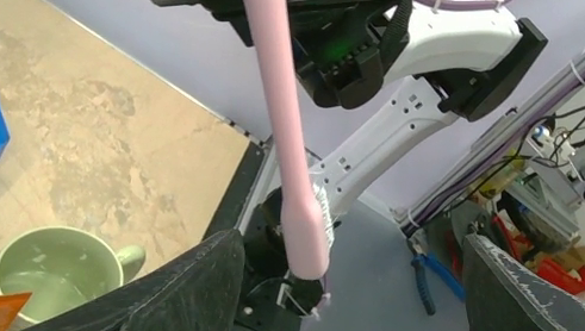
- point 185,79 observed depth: 0.91 metres
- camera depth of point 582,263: 2.76 metres
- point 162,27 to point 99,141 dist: 0.25 metres
